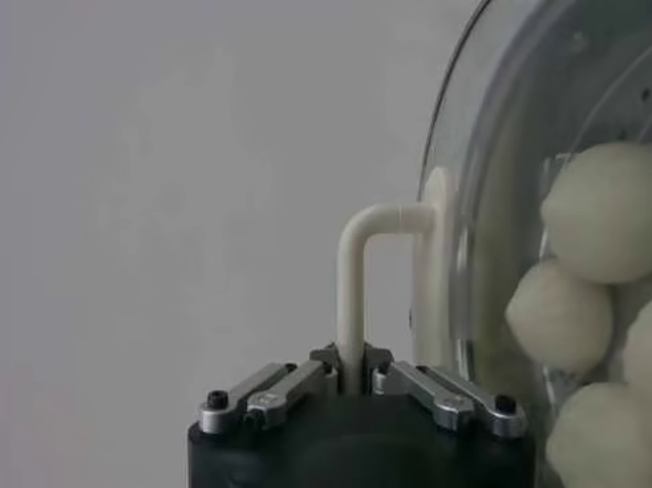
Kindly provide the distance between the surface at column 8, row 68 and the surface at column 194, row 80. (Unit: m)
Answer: 0.222 metres
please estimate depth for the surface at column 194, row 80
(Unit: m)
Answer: 0.531 metres
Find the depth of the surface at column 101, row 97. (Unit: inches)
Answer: 20.8 inches
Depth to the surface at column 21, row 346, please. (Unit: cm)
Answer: 51.8 centimetres
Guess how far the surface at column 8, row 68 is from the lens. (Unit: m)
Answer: 0.526 metres
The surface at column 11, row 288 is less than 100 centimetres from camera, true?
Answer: Yes
